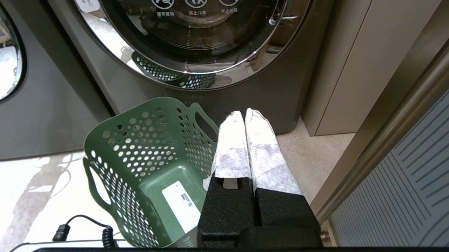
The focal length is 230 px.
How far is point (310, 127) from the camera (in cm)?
86.3
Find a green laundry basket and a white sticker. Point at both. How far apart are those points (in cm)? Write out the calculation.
Green laundry basket: at (150, 149), depth ≈ 72.4 cm
White sticker: at (181, 204), depth ≈ 73.2 cm
Offset in the image plane ≈ 20.3 cm
Depth offset = 73.2 - 72.4 = 0.8 cm
Distance = sqrt(offset in the image plane^2 + depth offset^2) = sqrt(20.3^2 + 0.8^2) = 20.3 cm
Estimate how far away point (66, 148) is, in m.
0.868
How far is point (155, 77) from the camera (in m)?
0.622
